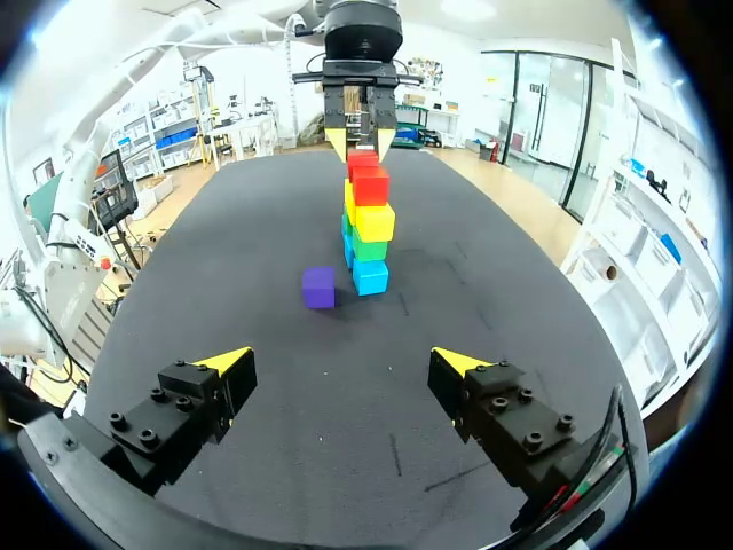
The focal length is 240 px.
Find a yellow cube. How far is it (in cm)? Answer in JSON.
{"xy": [375, 220], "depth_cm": 21.6}
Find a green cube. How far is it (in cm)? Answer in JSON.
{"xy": [364, 251], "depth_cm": 23.9}
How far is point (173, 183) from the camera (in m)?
2.754
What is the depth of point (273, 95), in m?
3.009
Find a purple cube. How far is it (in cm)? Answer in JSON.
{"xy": [318, 280], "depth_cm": 23.2}
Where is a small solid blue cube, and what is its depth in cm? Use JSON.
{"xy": [370, 274], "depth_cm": 24.1}
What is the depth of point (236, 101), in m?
1.753
